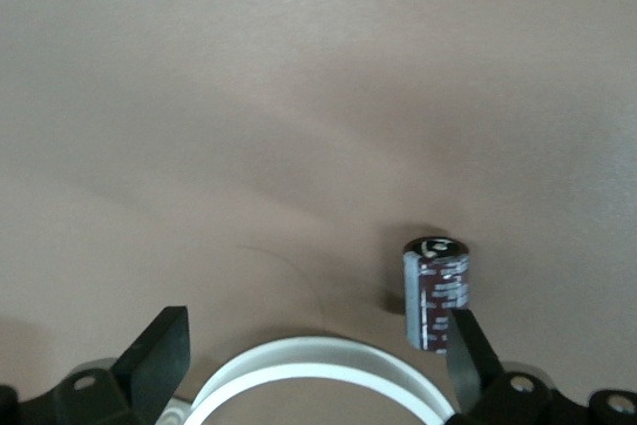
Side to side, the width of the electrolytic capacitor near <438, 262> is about 2.9 cm.
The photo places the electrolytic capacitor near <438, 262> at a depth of 20.1 cm.
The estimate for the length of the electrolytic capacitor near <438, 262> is 5.2 cm.
